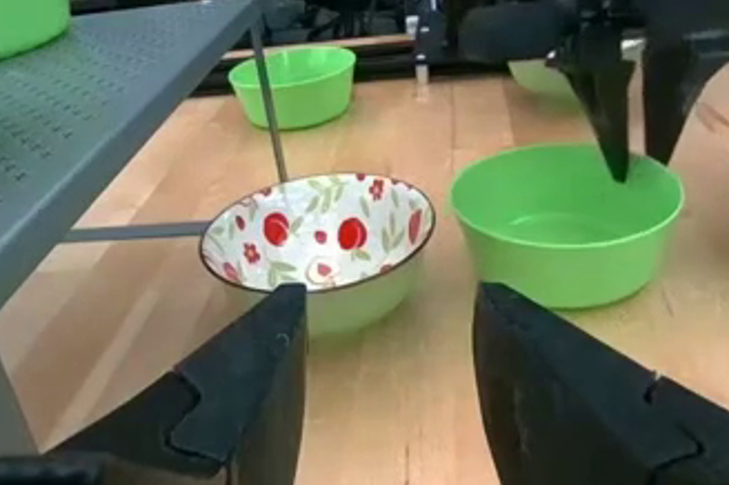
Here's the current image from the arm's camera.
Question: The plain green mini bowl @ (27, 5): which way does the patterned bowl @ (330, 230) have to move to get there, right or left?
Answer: left

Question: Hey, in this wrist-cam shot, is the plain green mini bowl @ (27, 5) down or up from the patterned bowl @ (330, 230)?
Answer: up

